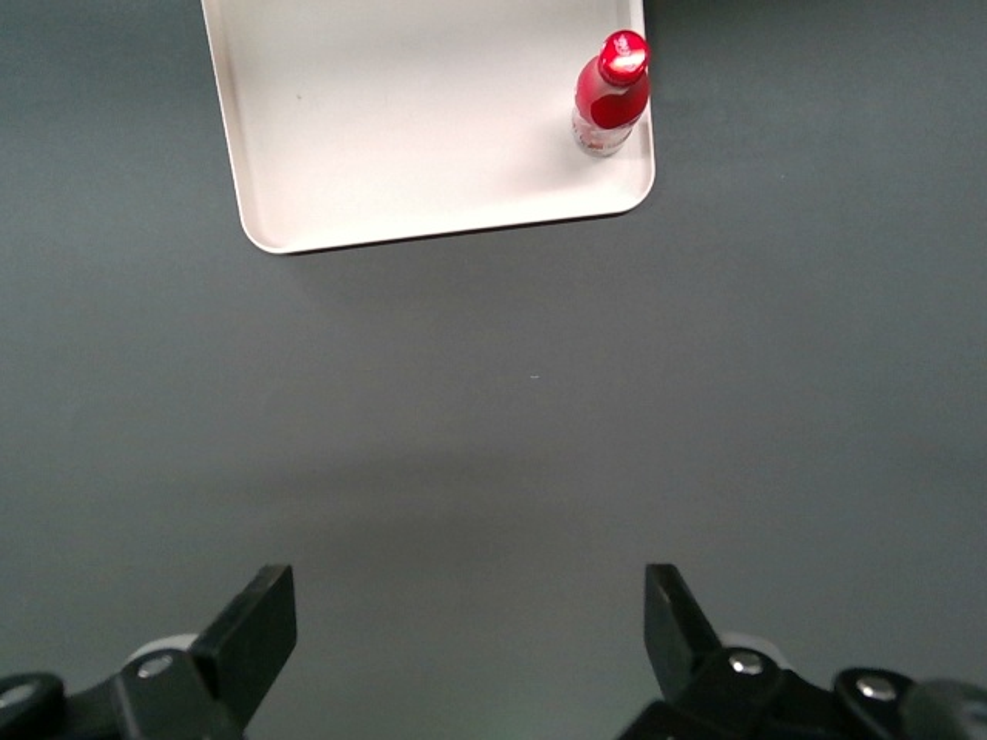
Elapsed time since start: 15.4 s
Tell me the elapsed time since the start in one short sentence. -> The elapsed time since the start is 15.4 s.
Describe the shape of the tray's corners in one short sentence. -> The tray's visible corners are rounded.
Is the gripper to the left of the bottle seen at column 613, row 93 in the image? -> yes
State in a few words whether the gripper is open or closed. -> The gripper is open.
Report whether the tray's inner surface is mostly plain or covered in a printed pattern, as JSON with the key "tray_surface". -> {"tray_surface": "mostly plain"}
